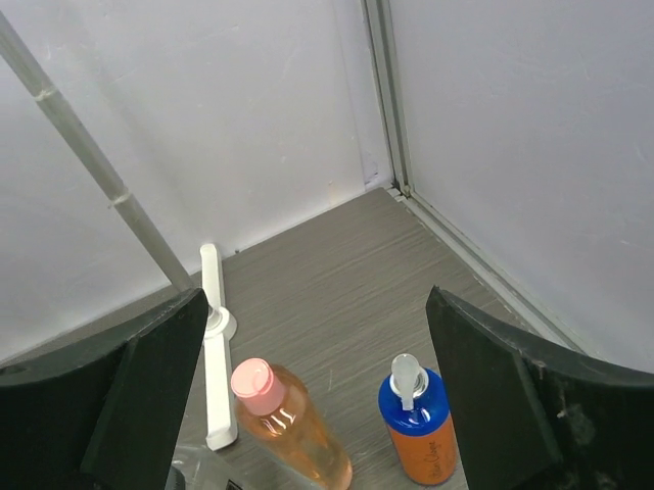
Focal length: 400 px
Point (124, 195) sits 41.7 cm from the camera.
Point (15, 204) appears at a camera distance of 56.7 cm.
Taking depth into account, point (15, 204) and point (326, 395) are 51.1 cm apart.
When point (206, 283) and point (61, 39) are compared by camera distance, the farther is point (206, 283).
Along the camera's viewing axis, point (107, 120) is 55.1 cm out.
